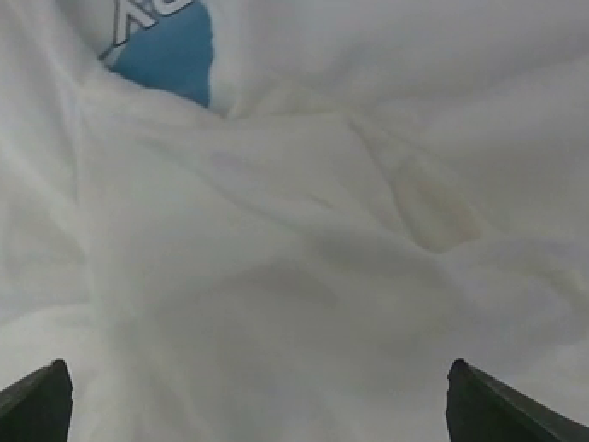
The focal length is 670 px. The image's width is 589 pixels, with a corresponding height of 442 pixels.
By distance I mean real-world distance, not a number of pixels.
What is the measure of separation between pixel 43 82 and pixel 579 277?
15.5 cm

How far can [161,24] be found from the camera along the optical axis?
16.1 centimetres

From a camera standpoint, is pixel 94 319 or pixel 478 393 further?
pixel 94 319

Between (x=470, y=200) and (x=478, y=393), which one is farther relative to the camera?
(x=470, y=200)

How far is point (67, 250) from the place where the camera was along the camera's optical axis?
0.595ft

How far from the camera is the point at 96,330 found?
0.19m

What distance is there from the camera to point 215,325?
0.634 feet

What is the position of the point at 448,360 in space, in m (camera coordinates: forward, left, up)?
(0.203, -0.047, -0.043)

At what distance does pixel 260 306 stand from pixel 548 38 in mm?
102

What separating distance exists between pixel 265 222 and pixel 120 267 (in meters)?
0.04

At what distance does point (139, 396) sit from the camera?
0.20 m

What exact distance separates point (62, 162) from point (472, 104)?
0.10m

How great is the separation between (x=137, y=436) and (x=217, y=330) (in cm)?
4.8

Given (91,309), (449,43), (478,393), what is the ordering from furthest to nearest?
(91,309), (449,43), (478,393)

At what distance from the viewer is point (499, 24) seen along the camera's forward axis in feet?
0.55

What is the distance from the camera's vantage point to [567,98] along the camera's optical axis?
17.4 centimetres

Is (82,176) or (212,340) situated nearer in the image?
(82,176)

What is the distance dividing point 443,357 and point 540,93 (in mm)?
81

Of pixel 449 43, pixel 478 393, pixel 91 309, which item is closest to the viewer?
pixel 478 393

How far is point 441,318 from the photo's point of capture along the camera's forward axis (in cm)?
19.7

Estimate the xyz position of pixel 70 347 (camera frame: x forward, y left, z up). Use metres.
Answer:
(0.193, 0.067, -0.038)

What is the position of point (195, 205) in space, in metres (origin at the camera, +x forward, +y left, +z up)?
(0.179, 0.027, 0.004)

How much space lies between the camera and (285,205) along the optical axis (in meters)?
0.18
